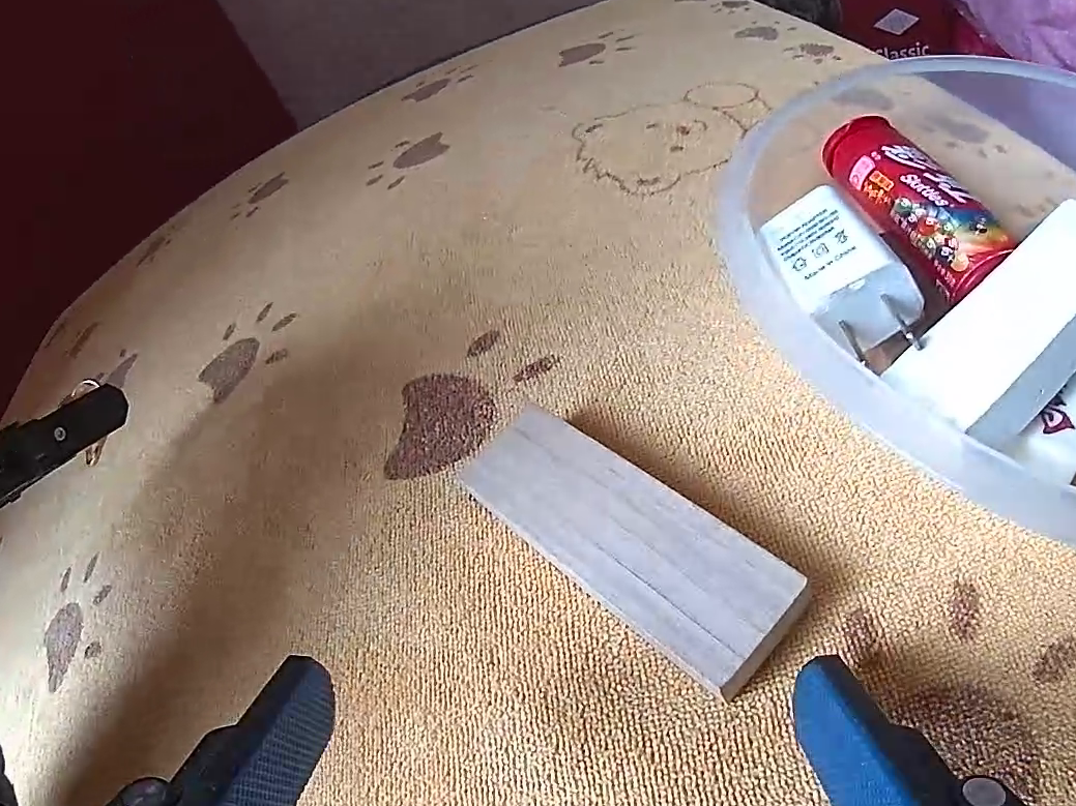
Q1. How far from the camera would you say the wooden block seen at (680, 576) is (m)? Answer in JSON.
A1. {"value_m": 0.132}

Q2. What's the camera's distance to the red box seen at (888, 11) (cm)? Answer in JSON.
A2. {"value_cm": 88.1}

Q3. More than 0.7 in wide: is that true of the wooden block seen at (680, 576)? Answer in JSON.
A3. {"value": true}

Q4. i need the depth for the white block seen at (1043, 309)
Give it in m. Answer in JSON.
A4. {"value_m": 0.108}

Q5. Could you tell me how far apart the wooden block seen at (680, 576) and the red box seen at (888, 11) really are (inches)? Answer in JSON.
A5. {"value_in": 53.7}

